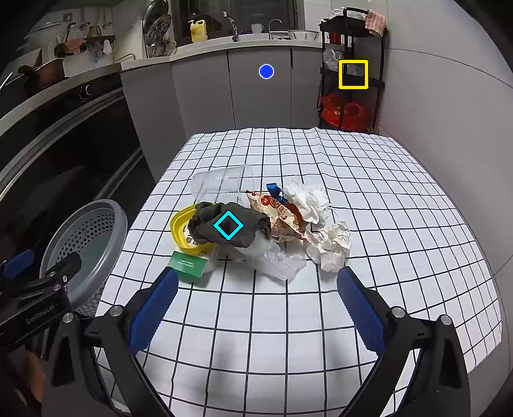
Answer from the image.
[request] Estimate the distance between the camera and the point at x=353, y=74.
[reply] 0.610 metres
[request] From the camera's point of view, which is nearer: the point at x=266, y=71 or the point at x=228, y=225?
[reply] The point at x=228, y=225
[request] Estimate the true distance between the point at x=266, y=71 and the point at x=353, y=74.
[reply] 0.500 metres
